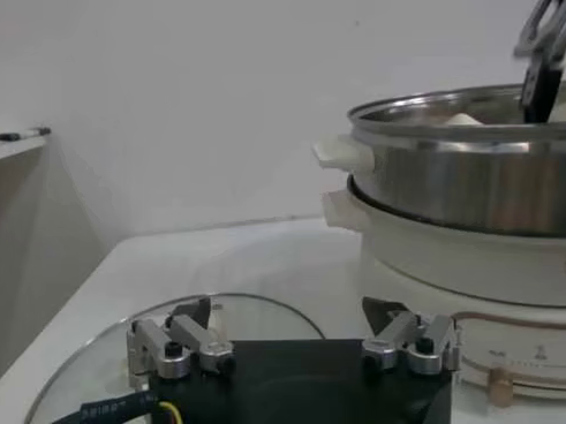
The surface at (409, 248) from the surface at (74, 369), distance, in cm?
35.6
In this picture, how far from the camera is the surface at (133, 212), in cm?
70.3
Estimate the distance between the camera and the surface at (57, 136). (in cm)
64.8
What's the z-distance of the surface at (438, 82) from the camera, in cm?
64.5
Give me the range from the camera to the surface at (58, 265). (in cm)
73.4
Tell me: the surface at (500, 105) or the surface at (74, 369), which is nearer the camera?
surface at (74, 369)
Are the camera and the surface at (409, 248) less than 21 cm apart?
no
